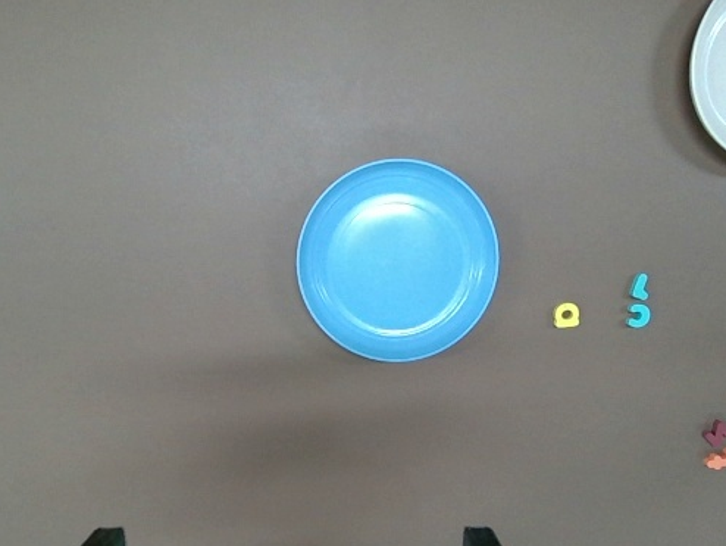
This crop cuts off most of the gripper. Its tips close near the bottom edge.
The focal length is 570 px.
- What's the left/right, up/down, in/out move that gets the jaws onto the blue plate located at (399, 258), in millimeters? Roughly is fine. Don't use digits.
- Right: seventy-six millimetres, up: ninety-two millimetres, forward: four hundred fifteen millimetres
